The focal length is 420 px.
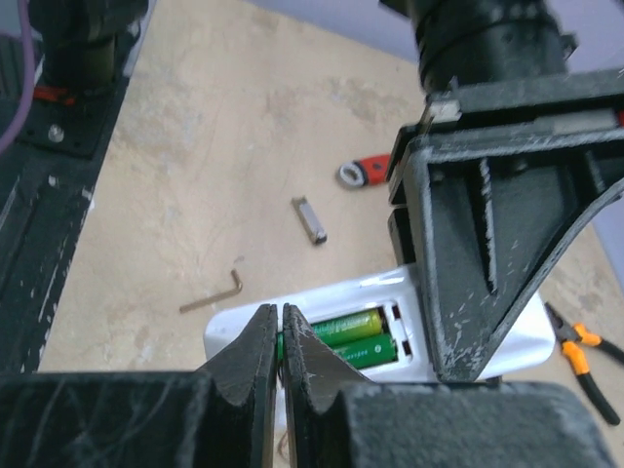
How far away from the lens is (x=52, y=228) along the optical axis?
34.3 centimetres

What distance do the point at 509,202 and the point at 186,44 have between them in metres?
0.49

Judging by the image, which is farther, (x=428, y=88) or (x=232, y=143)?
(x=232, y=143)

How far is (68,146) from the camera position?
38.0 centimetres

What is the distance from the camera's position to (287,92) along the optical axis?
0.55 m

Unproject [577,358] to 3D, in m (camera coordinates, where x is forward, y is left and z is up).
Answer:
(0.500, -0.304, -0.143)

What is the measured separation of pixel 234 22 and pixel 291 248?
35.7 centimetres

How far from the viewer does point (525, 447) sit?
1.25 inches

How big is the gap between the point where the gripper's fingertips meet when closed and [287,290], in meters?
0.26

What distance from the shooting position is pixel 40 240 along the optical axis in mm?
334

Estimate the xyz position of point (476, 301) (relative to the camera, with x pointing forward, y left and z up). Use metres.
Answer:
(0.153, -0.058, -0.024)

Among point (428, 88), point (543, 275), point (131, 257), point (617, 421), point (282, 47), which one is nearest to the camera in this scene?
point (543, 275)

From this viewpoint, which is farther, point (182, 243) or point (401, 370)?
point (182, 243)

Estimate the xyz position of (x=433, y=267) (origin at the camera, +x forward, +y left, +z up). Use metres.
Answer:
(0.152, -0.042, -0.012)

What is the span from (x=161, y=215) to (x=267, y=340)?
1.041 ft

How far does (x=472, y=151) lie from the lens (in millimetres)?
150

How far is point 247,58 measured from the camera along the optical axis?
1.826 feet

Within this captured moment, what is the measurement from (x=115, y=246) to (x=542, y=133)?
12.84 inches

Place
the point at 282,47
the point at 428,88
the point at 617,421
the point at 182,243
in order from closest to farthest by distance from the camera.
the point at 428,88 → the point at 182,243 → the point at 617,421 → the point at 282,47

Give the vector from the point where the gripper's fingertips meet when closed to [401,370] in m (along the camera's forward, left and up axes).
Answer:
(0.009, -0.044, -0.022)

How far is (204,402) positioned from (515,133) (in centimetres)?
15.0

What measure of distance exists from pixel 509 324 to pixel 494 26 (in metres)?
0.12

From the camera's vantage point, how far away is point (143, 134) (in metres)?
0.43

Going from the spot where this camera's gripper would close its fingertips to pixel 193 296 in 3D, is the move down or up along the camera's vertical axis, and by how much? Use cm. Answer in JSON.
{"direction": "down", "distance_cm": 2.7}

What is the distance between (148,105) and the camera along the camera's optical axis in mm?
449

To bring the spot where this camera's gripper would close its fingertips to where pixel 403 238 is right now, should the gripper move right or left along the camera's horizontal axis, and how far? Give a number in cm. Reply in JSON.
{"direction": "right", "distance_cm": 5.1}

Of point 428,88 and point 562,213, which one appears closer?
point 562,213
